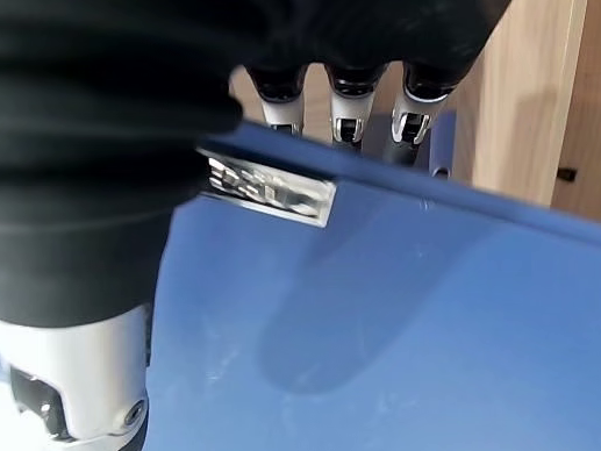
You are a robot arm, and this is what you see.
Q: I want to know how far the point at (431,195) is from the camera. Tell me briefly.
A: From the lens, the point at (431,195) is about 116 millimetres away.
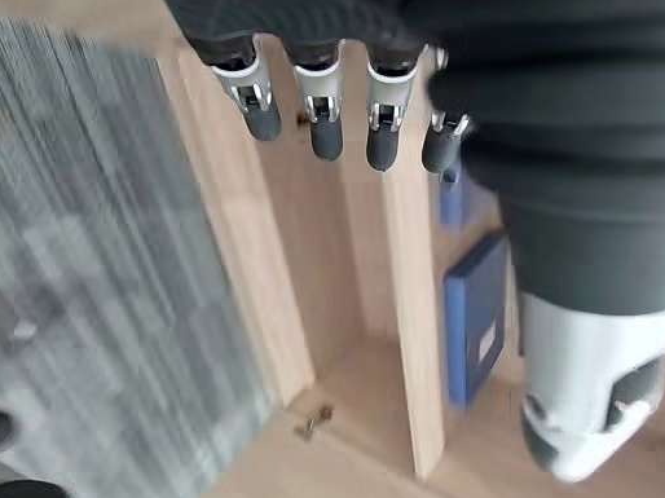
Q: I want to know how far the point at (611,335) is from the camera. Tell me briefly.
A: From the lens, the point at (611,335) is about 60 millimetres away.
